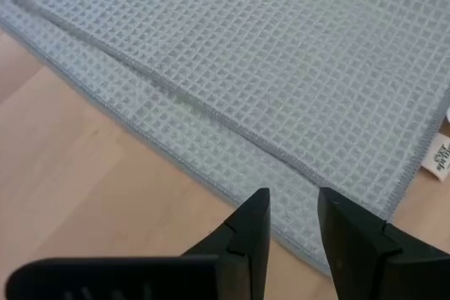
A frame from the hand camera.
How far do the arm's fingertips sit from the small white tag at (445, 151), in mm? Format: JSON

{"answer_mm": 123}

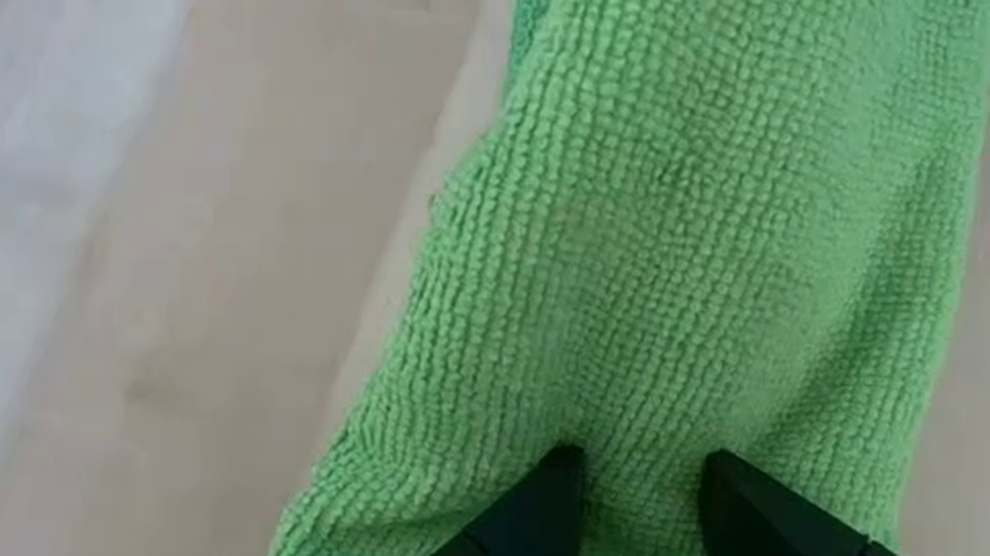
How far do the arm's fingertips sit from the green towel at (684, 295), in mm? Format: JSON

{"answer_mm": 33}

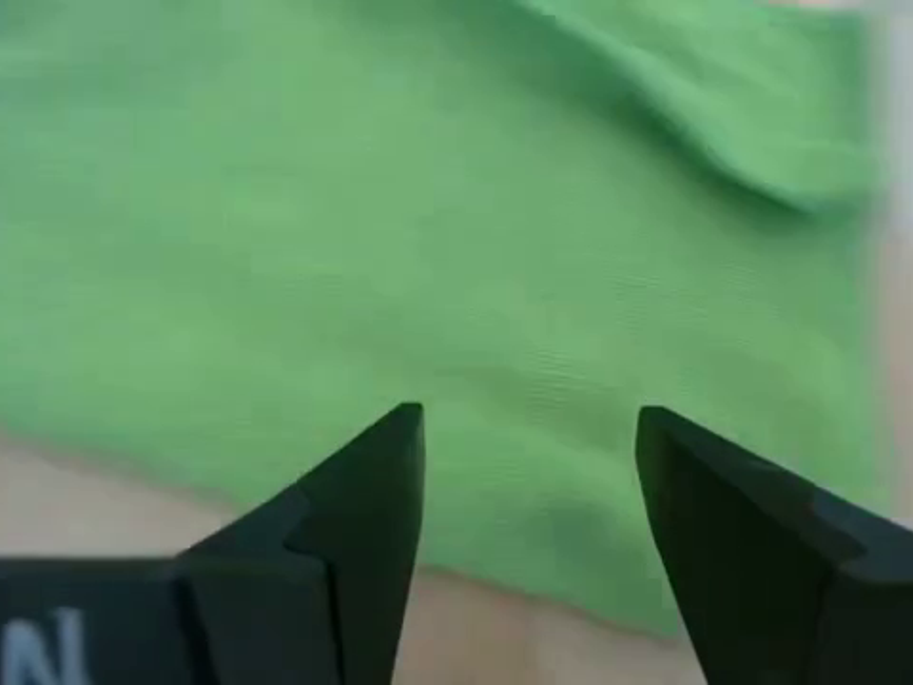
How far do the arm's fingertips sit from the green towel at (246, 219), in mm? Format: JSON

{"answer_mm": 109}

